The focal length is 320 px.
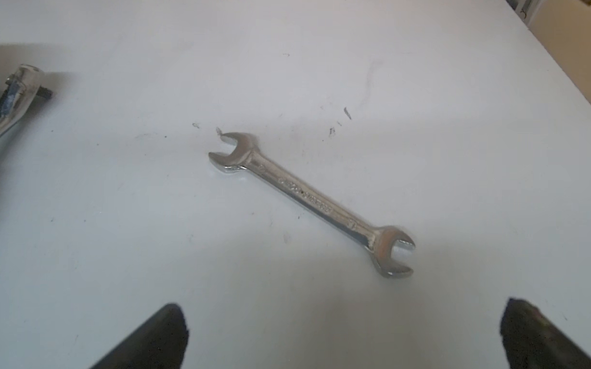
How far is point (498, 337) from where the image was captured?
0.164 m

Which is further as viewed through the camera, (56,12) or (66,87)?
(56,12)

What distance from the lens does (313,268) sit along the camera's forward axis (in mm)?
186

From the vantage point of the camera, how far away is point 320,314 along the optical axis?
174 millimetres

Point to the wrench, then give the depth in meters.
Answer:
(309,202), 0.202 meters

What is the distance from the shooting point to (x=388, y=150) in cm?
22.8

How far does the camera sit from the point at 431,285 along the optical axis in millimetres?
178

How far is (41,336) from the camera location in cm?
17.6

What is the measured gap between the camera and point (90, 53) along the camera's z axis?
11.80 inches

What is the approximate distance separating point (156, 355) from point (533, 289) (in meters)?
0.188

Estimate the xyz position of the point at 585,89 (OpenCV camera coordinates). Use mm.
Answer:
(305, -92, 296)

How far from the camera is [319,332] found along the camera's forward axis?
170mm

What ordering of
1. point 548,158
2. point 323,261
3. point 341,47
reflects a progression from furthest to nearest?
point 341,47 > point 548,158 > point 323,261

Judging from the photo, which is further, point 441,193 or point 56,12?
point 56,12

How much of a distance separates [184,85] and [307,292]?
18.5 centimetres

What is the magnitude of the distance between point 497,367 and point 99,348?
0.188m

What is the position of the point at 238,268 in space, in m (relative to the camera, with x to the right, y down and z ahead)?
(-0.029, 0.041, 0.188)

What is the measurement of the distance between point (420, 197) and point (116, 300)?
17.9 cm
